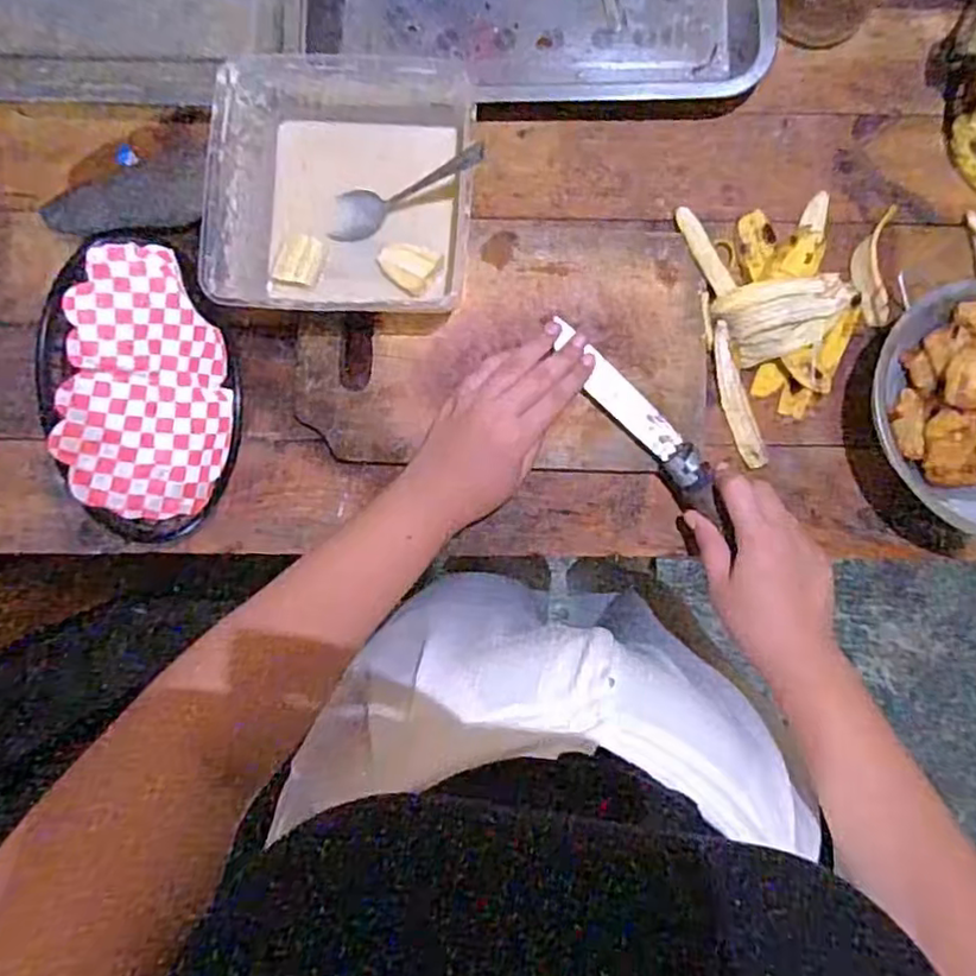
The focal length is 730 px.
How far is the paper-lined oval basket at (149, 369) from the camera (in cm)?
52.4
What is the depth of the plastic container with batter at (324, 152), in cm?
50.8
